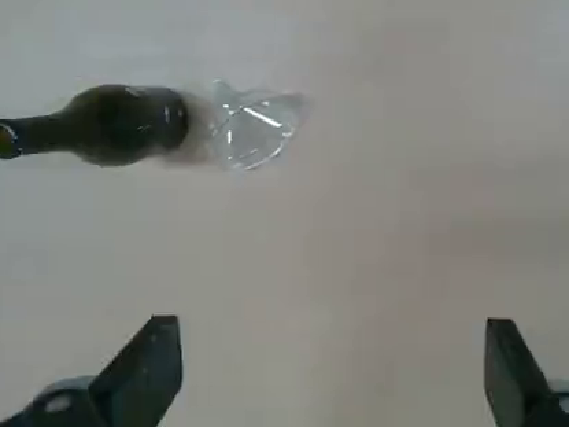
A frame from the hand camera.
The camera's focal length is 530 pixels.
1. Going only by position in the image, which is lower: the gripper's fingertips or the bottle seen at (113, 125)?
the gripper's fingertips
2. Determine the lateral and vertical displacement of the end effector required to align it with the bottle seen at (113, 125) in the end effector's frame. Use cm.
left 23.8 cm and up 3.3 cm
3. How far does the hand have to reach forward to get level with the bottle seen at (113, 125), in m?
0.354 m
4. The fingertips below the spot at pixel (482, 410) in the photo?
no
